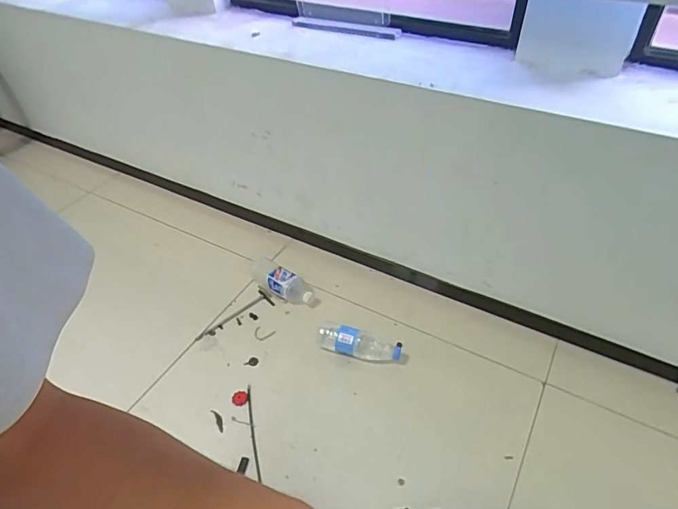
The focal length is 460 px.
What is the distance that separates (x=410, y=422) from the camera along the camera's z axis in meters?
1.002

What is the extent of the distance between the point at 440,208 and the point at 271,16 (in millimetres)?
611

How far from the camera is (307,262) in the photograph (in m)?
1.379

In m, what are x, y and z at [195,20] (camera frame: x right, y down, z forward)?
(-0.384, -0.626, 1.236)

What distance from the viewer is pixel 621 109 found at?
861mm

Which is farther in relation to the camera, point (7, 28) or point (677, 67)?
point (7, 28)

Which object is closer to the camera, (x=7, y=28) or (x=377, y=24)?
(x=377, y=24)

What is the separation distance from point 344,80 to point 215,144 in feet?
1.870

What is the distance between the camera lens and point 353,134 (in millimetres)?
1056

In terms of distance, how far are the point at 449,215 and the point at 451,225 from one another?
3.0cm

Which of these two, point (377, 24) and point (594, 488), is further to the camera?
point (377, 24)

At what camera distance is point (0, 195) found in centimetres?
25.9

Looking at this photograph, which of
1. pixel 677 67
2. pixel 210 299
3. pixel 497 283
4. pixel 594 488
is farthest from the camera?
pixel 210 299

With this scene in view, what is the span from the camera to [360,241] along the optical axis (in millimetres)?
1337

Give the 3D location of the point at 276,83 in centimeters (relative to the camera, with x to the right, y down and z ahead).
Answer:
(-14.3, -38.7, 104.6)

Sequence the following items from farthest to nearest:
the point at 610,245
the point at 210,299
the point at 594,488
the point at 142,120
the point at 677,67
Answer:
the point at 142,120 → the point at 210,299 → the point at 610,245 → the point at 594,488 → the point at 677,67

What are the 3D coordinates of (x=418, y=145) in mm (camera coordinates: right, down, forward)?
(174, -237, 1008)

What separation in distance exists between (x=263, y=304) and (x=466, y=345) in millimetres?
542

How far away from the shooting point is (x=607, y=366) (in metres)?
1.078

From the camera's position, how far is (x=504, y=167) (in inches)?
37.61

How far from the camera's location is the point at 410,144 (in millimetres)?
1024

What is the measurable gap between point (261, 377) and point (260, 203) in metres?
0.567

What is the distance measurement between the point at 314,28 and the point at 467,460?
3.253 ft
